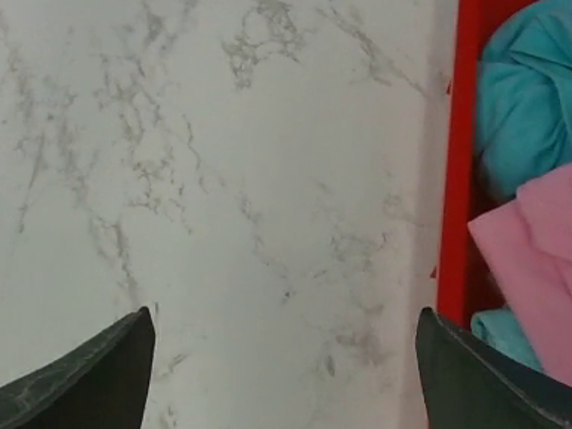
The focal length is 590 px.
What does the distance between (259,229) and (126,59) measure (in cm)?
18.5

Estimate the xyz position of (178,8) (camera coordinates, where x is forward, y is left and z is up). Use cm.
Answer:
(49.7, 9.0, 17.1)

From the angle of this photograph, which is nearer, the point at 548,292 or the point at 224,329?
the point at 548,292

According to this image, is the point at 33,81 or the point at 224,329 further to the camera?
the point at 33,81

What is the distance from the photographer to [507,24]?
1.367 ft

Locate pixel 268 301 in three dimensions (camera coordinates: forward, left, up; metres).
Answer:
(0.404, 0.012, -0.060)

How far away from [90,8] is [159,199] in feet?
0.62

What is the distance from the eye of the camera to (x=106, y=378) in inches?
4.42

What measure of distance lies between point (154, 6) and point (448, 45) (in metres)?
0.24

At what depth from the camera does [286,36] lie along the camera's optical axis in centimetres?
48.1

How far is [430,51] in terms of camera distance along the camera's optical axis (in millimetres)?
469

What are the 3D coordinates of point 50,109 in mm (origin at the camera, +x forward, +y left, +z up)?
(469, 187, 83)

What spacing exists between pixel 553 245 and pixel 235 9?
32.1 cm

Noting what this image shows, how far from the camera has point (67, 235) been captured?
0.43m

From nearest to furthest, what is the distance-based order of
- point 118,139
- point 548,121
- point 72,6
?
point 548,121
point 118,139
point 72,6

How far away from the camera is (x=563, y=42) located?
378mm

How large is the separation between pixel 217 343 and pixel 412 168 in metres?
0.19

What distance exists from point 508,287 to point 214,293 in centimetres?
19.5

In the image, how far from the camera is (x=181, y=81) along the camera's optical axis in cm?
47.1

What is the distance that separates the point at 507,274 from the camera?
1.045ft

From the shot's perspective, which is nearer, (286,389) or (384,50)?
(286,389)

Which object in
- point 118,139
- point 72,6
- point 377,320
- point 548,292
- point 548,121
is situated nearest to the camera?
point 548,292

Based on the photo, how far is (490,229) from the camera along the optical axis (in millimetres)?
327
